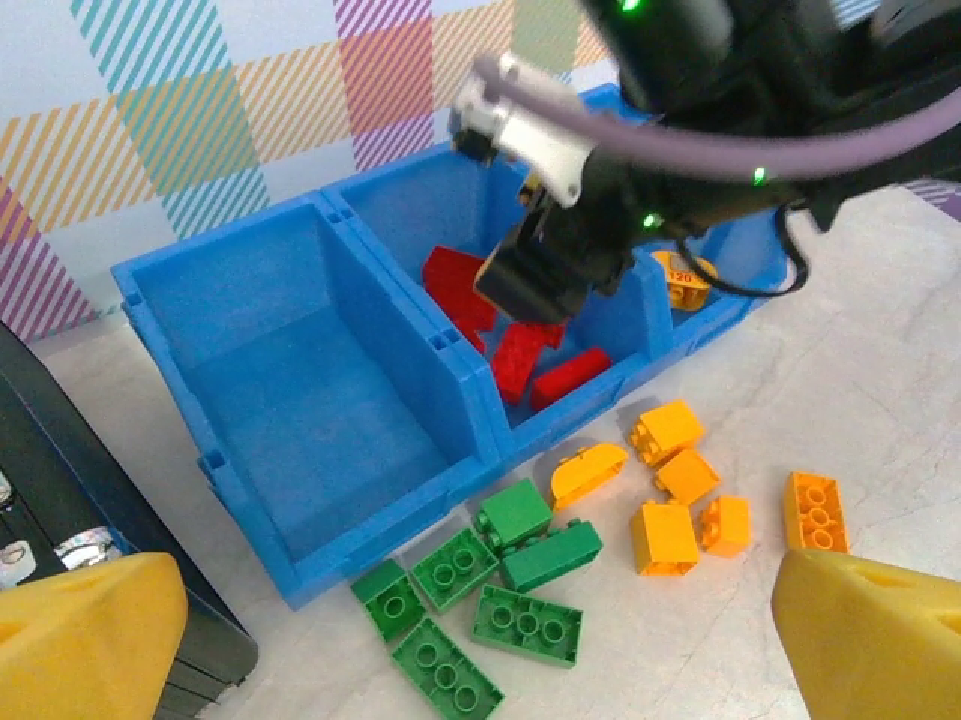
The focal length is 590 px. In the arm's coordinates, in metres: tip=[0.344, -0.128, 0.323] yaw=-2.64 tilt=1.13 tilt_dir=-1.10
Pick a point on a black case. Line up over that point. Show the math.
Black case: pixel (71, 488)
Where the gripper would land: below the picture
Gap right in the picture ~ -0.131 m
Gap up in the picture ~ 0.060 m
Picture right, in the arm's axes = (cos(yaw), sin(yaw)) = (cos(-2.64), sin(-2.64)) = (-0.877, -0.481)
Picture up, in the arm's axes = (-sin(yaw), cos(yaw)) = (0.481, -0.877)
Move = gap right * picture right + gap up * picture up = -0.131 * (-0.877, -0.481) + 0.060 * (0.481, -0.877) = (0.144, 0.010) m
Goal = tip + move = (0.344, -0.128) + (0.144, 0.010) = (0.488, -0.118) m
Length of the move = sqrt(0.144**2 + 0.010**2) = 0.144 m
Lined up to begin with (within 0.02 m)? 0.144 >= 0.02, so no
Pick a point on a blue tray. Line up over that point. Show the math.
Blue tray: pixel (346, 416)
Where the gripper would land: below the picture
Gap right in the picture ~ -0.082 m
Gap up in the picture ~ 0.223 m
Picture right, in the arm's axes = (cos(yaw), sin(yaw)) = (cos(-2.64), sin(-2.64)) = (-0.877, -0.481)
Picture up, in the arm's axes = (-sin(yaw), cos(yaw)) = (0.481, -0.877)
Move = gap right * picture right + gap up * picture up = -0.082 * (-0.877, -0.481) + 0.223 * (0.481, -0.877) = (0.179, -0.156) m
Goal = tip + move = (0.344, -0.128) + (0.179, -0.156) = (0.523, -0.284) m
Length of the move = sqrt(0.179**2 + (-0.156)**2) = 0.237 m
Lined up to begin with (within 0.02 m)? 0.237 >= 0.02, so no
